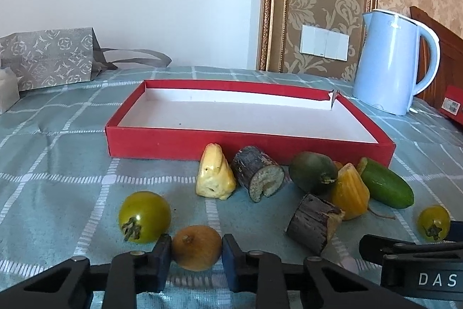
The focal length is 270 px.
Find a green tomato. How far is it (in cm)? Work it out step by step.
Position in the image: (144, 216)
Endpoints: (118, 217), (171, 217)
Apparent span = 171 − 118 = 53 px
Real span ≈ 3.3 cm
Distance from the camera = focal length × real span ÷ apparent span = 270 × 3.3 ÷ 53 = 16.8 cm
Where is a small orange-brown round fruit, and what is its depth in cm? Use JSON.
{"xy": [196, 248], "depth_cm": 13.6}
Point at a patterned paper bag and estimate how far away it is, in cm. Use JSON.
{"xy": [45, 57], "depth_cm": 45.6}
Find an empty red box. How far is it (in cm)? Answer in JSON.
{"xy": [142, 146], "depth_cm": 25.1}
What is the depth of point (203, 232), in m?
0.14
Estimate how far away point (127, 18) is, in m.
0.69
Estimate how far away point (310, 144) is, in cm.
23.7
